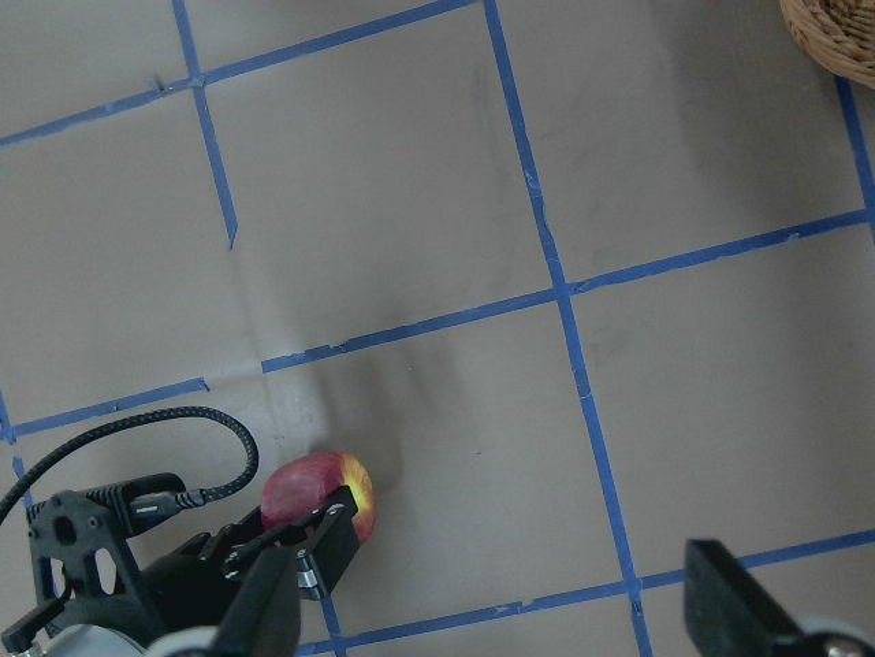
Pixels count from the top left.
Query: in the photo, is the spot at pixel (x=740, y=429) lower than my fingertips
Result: no
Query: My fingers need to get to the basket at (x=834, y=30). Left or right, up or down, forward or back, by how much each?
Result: right: 23.7 centimetres, up: 21.8 centimetres, forward: 26.6 centimetres
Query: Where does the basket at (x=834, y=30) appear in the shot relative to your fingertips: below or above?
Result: above
